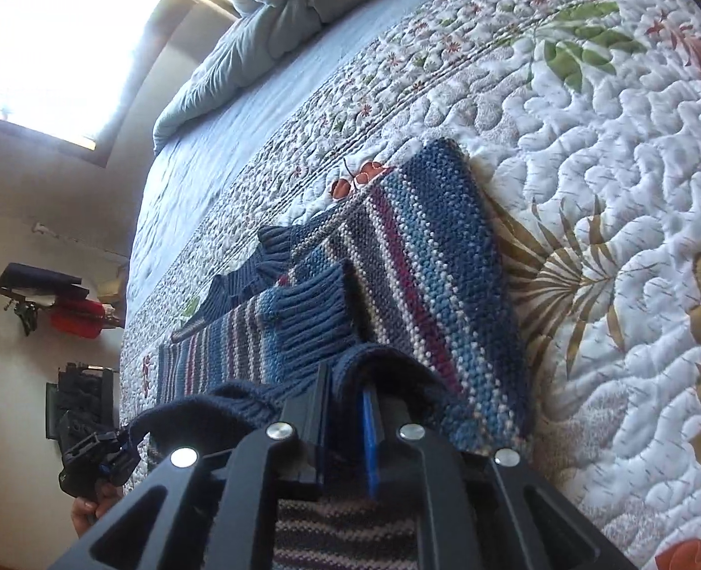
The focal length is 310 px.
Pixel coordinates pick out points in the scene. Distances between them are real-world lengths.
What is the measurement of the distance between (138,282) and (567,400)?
1.082 m

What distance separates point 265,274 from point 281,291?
59 millimetres

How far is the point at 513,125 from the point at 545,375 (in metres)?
0.142

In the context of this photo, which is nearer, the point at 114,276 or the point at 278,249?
the point at 278,249

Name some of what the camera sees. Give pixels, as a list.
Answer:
- wall rack (43, 296)
- window (58, 35)

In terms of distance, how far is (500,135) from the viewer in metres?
0.155

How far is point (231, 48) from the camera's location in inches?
20.10

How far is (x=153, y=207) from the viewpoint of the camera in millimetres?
928

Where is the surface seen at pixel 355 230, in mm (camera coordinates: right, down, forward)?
(3, -36, 200)

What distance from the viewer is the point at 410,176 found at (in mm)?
170

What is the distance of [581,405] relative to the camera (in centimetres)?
9.6

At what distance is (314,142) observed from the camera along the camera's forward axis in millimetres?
299

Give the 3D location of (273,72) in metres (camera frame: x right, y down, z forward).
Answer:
(-0.157, -0.446, 0.517)

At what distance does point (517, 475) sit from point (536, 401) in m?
0.071

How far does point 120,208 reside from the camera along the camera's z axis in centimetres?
188.6

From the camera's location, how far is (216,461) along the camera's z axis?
65mm

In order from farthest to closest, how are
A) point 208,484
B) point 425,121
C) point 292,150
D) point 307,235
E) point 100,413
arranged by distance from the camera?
1. point 100,413
2. point 292,150
3. point 307,235
4. point 425,121
5. point 208,484

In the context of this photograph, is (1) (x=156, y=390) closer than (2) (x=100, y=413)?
Yes
